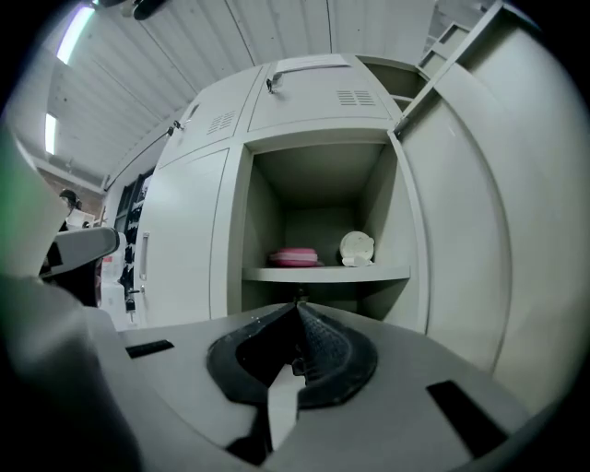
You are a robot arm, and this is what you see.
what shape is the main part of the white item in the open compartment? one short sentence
Its main part looks round.
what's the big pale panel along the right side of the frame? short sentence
It's an open locker door.
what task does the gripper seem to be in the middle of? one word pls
Reaching
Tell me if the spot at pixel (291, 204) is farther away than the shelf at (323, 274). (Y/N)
Y.
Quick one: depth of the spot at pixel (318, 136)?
19.8 cm.
